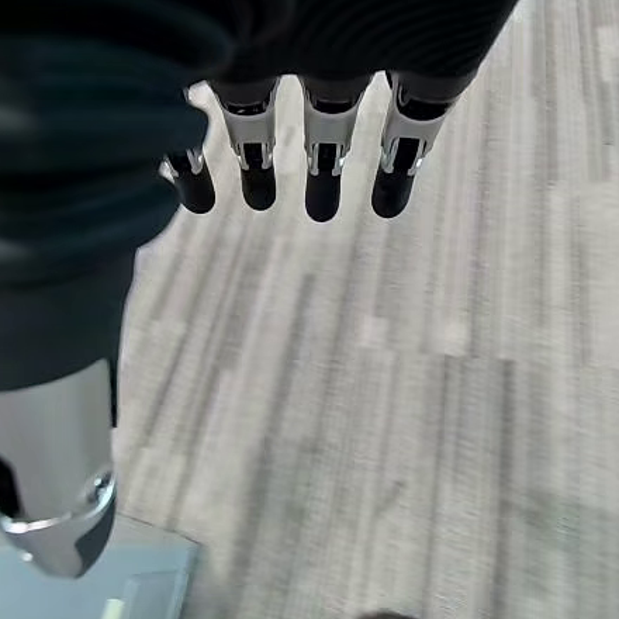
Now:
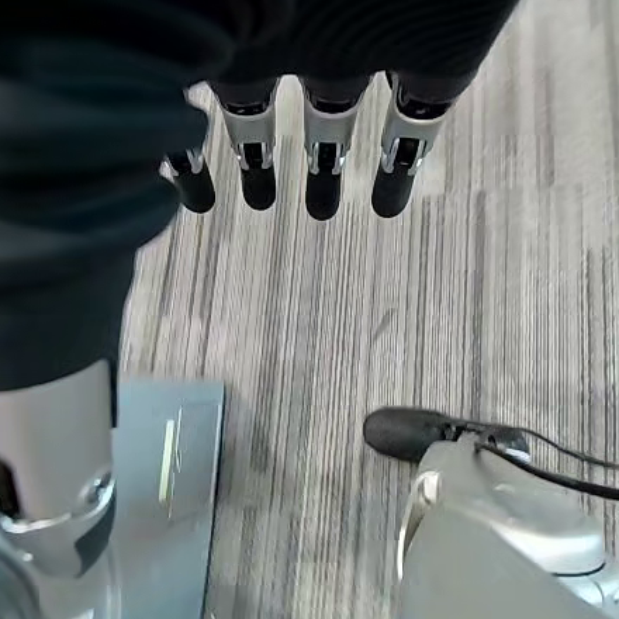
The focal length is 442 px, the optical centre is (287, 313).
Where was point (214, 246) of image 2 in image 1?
[215, 379]
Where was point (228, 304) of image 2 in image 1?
[218, 445]
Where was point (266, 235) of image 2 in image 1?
[271, 375]
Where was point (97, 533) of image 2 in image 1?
on the gripper
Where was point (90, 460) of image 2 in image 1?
on the gripper
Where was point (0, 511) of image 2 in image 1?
on the gripper
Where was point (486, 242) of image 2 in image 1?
[510, 420]
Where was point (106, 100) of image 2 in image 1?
on the gripper
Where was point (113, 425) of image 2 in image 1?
on the gripper
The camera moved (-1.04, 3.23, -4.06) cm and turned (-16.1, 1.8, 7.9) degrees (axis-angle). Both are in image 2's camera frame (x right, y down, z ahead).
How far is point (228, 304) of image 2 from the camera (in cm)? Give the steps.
Match in image 1: (218, 445)
Lens distortion: small
Corrected for the turn = (218, 445) rotated by (16.1, -1.8, -7.9) degrees = (217, 326)
Shift in y = 326 - 304 = 22 px
Pixels from centre = 326 - 313 = 13 px
Depth = (focal length * move down - pixels from centre * move ahead) / shift = (442 * 3.23 - 13 * (-4.06)) / 22 = (1427.66 - (-52.78)) / 22 = 1480.44 / 22 = 67.3 cm
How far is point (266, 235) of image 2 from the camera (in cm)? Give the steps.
Match in image 1: (271, 375)
Lens distortion: small
Corrected for the turn = (271, 375) rotated by (16.1, -1.8, -7.9) degrees = (257, 253)
Shift in y = 253 - 235 = 18 px
Pixels from centre = 253 - 313 = -60 px
Depth = (focal length * move down - pixels from centre * move ahead) / shift = (442 * 3.23 - (-60) * (-4.06)) / 18 = (1427.66 - 243.6) / 18 = 1184.06 / 18 = 65.8 cm
